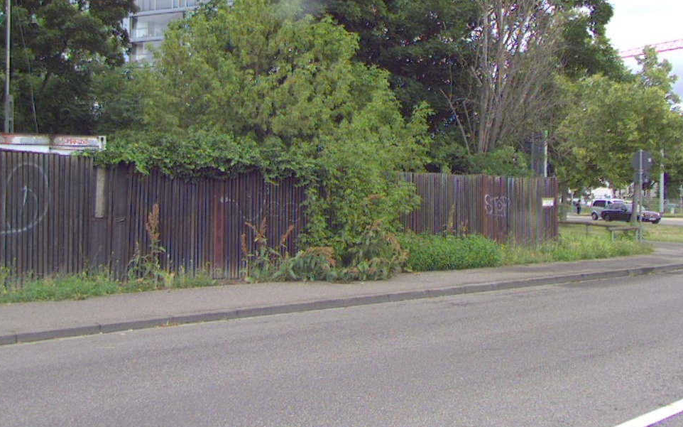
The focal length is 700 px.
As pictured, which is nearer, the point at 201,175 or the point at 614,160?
the point at 201,175

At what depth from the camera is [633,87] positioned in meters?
43.7

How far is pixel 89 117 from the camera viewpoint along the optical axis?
102ft

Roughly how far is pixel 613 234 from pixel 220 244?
45.3 feet

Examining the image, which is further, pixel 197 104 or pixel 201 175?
pixel 197 104

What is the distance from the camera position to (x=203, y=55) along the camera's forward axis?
16851 millimetres

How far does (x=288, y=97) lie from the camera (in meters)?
15.6

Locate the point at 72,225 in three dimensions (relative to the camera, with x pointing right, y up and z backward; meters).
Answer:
(-4.08, -0.19, -10.13)

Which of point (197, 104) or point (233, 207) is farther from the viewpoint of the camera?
point (197, 104)

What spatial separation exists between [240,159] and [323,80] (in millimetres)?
4633

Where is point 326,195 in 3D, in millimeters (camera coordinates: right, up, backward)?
(-310, 353, -13926)

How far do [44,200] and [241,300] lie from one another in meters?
3.32

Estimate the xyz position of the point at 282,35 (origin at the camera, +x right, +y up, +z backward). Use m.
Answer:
(-1.32, 3.79, -15.38)

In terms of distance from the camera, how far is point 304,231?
13.5 metres

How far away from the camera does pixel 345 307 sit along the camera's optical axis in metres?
9.89

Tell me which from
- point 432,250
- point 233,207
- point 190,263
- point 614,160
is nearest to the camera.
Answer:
point 190,263

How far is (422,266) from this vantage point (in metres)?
14.9

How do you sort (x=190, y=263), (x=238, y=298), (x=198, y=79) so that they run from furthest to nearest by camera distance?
(x=198, y=79), (x=190, y=263), (x=238, y=298)

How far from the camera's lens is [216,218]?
12195 mm

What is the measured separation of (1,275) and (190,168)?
11.6 ft

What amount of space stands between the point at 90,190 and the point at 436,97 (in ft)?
41.3

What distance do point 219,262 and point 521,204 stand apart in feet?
31.7

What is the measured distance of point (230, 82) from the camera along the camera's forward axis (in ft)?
49.1
